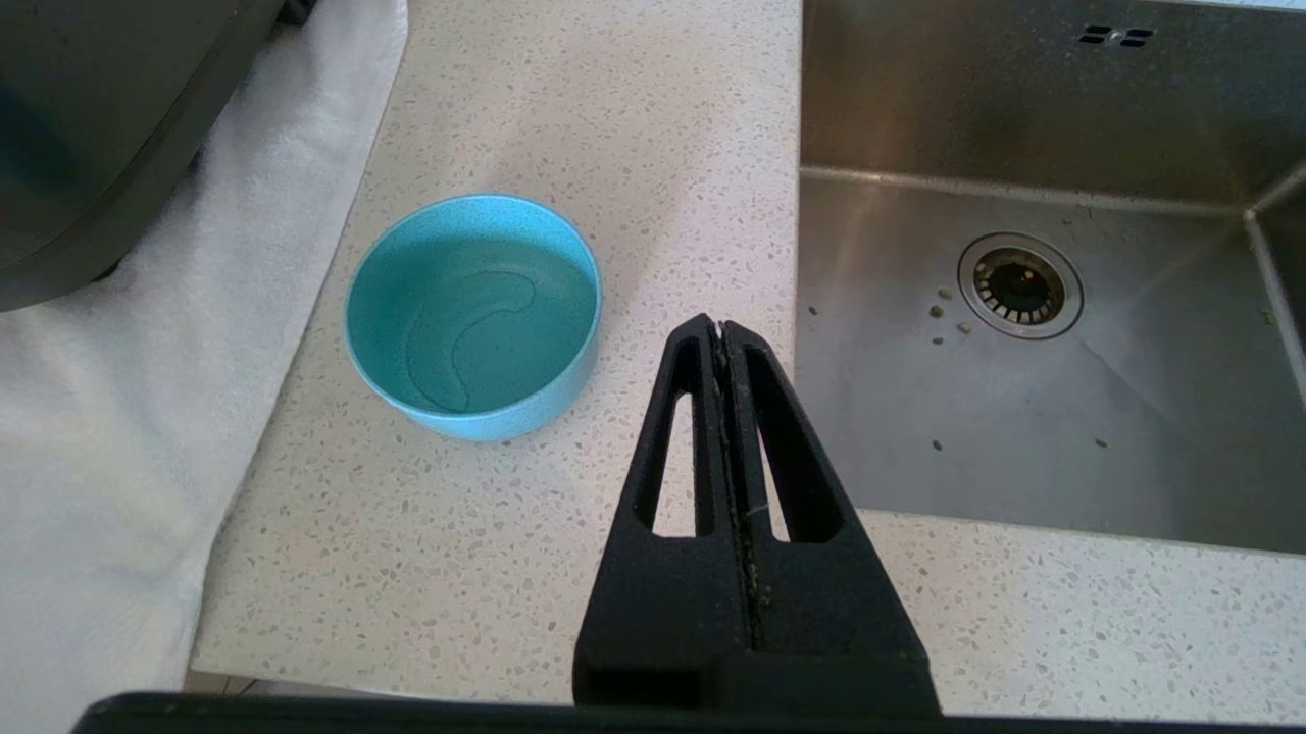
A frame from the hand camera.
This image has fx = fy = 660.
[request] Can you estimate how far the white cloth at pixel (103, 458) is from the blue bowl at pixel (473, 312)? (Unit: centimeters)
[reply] 18.6 centimeters
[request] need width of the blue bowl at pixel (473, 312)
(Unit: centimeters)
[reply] 11.6 centimeters
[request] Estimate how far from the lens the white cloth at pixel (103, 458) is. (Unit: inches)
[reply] 12.2 inches
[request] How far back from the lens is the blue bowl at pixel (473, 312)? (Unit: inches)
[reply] 13.4 inches
